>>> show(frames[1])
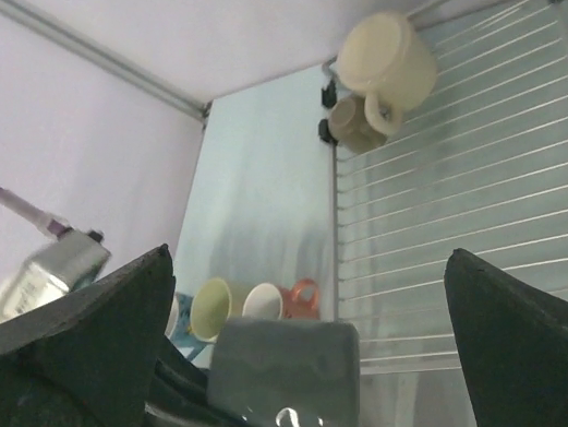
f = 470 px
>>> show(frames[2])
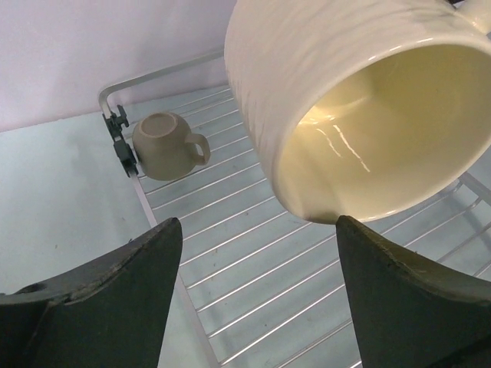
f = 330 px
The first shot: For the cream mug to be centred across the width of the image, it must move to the left.
